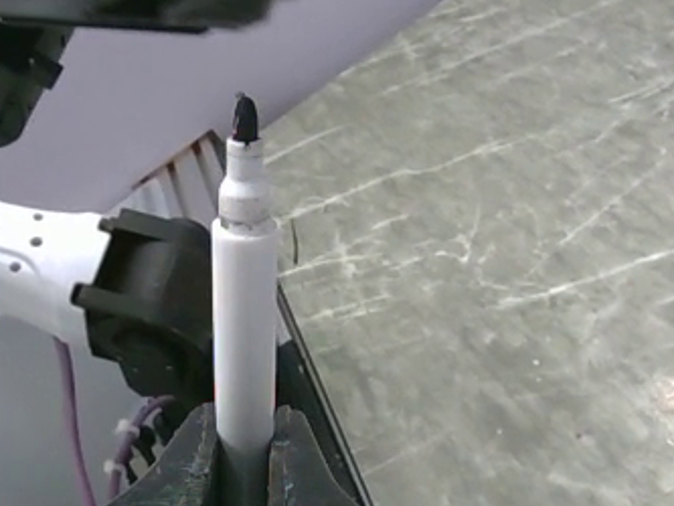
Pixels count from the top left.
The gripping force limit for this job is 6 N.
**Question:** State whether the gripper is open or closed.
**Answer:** The gripper is closed around an object.

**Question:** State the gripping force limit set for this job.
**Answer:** The gripping force limit is 6 N.

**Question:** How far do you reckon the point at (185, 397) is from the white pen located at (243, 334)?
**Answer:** The white pen located at (243, 334) lies at a distance from the point at (185, 397) of about 35.4 cm.

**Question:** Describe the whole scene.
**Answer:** Dark gripper fingers hold a white marker upright with its black tip exposed. Behind it are a white and black robotic part and purple cables on the left, next to a pale surface. A grey-green, marble-patterned surface with white veins fills the right side.

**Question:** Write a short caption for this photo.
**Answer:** Robot gripper holding an uncapped white marker

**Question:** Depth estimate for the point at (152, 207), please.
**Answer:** Looking through the camera, the point at (152, 207) is about 72.3 cm away.

